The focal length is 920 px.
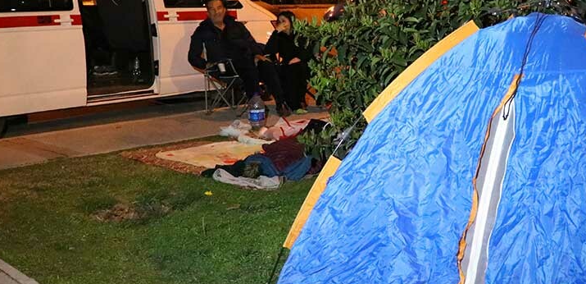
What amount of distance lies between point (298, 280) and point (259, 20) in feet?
25.9

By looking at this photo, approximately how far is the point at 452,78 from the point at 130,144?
6.00 m

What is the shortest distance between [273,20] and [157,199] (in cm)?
522

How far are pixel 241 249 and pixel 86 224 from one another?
1.44m

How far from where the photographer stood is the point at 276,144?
8552 mm

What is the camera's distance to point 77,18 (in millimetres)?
10644

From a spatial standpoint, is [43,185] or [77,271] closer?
[77,271]

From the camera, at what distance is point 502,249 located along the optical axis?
4.50 m

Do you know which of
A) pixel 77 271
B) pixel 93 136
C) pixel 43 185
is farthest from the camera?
pixel 93 136

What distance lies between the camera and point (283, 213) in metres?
7.24

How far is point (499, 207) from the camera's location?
14.9 ft

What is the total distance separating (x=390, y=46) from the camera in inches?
255

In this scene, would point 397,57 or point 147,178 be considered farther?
point 147,178

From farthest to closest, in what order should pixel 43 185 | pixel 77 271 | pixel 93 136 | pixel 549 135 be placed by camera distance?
pixel 93 136
pixel 43 185
pixel 77 271
pixel 549 135

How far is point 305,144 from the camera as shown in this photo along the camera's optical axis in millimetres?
7885

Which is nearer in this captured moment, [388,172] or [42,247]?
[388,172]

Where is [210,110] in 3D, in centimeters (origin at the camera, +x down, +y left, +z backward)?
(-41, 106, -1202)

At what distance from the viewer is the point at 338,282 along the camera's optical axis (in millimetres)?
4824

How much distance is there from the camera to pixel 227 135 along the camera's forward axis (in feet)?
33.8

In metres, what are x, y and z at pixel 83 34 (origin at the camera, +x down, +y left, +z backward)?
(-1.23, 2.39, -10.75)

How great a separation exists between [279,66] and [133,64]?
179 cm

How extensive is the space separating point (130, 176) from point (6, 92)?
249cm

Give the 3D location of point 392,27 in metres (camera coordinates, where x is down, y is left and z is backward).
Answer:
(-0.79, -0.68, -6.34)
